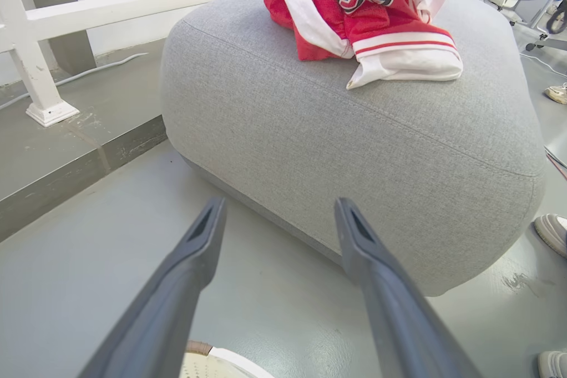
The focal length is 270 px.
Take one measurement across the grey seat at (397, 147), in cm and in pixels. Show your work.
Physical size: about 52.4 cm
Edges: (175, 147), (541, 147)
Size in the image = 541 - 175 = 366 px
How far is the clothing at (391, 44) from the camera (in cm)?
30.8
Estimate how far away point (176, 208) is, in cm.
54.8
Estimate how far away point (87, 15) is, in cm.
51.0
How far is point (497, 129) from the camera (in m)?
0.29
